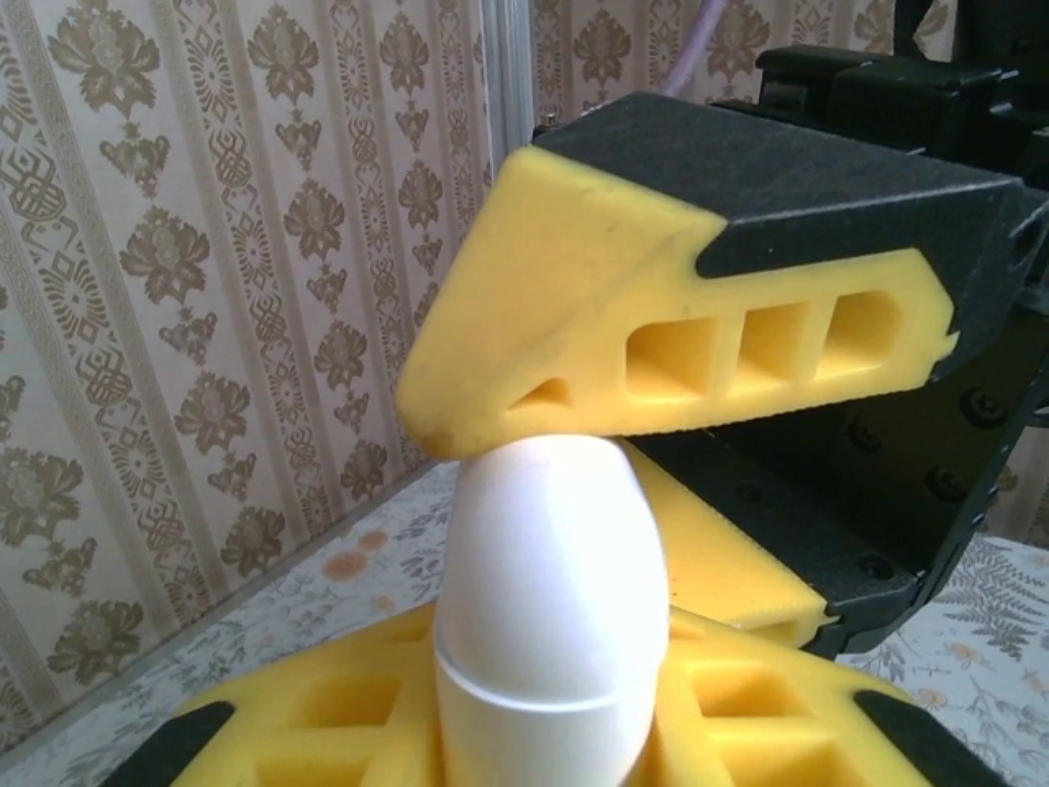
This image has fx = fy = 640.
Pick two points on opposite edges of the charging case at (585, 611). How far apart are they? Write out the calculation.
True size ≈ 2.1 cm
Edge pixels: (436, 611), (667, 611)
Size in pixels = 667 − 436 = 231 px
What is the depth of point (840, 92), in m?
0.103
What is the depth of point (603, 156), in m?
0.073
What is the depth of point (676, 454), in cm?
14.0
